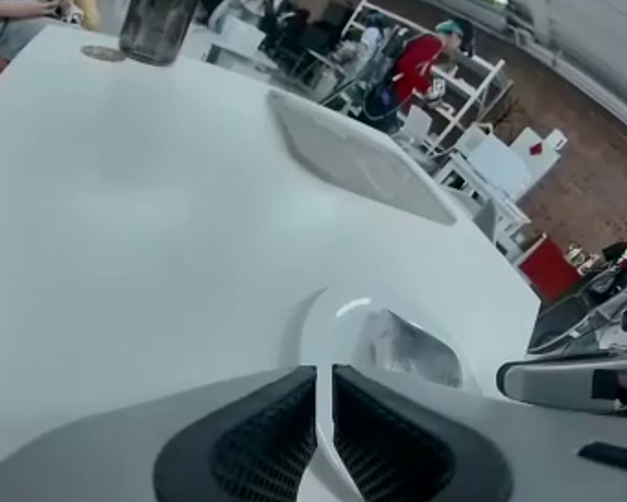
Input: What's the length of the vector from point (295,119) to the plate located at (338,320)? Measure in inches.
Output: It's about 13.6 inches.
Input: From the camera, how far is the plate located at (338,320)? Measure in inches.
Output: The depth is 6.8 inches.
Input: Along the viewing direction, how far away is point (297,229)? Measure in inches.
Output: About 9.1 inches.
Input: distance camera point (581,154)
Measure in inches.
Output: Roughly 99.1 inches from the viewpoint.
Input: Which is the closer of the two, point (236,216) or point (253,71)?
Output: Closer: point (236,216)
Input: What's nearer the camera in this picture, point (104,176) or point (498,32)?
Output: Should be point (104,176).
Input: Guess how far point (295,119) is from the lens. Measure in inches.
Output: Point (295,119) sits about 16.0 inches away.
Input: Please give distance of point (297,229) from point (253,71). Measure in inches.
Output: roughly 109.8 inches
